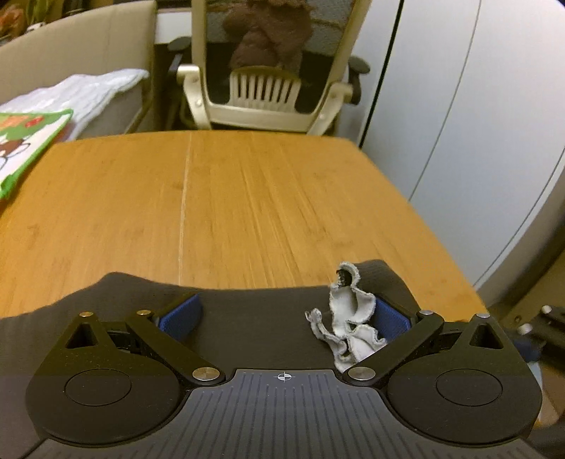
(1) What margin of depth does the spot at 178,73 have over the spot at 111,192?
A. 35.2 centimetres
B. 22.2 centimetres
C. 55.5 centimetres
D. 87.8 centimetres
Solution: A
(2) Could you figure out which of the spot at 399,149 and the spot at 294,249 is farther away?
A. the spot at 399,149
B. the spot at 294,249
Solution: A
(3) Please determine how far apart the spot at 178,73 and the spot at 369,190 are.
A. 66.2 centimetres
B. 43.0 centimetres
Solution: A
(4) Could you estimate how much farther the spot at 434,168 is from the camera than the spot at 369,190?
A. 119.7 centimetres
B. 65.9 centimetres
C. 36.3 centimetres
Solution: C
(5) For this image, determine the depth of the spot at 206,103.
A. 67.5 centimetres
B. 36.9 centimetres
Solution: A
